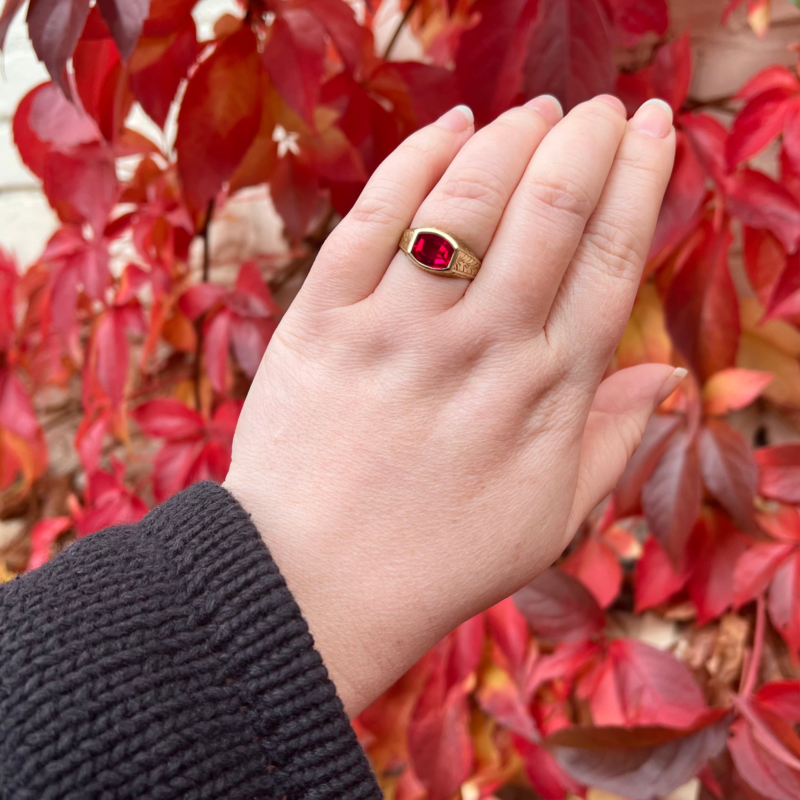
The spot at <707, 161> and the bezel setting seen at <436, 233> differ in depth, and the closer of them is the bezel setting seen at <436, 233>.
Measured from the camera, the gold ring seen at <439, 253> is twenty-two centimetres away.
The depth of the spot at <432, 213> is twenty-two centimetres.
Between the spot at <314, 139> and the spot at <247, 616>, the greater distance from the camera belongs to the spot at <314, 139>.
